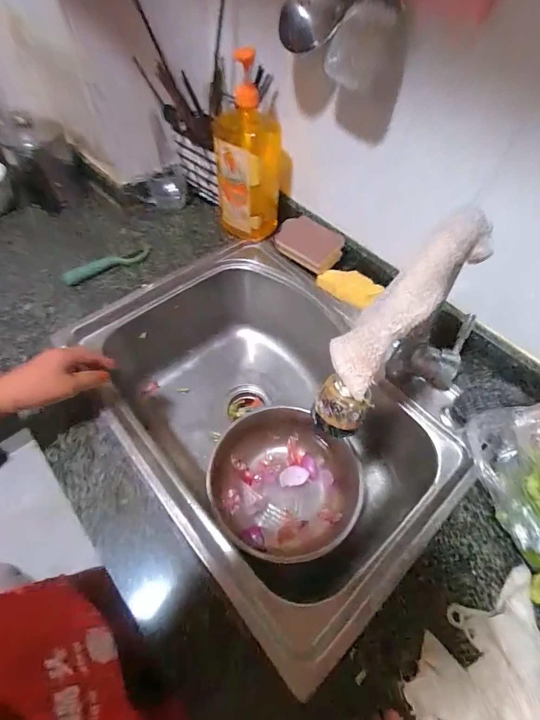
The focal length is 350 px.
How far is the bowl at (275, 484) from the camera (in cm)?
58.2
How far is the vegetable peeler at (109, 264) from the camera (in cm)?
62.8
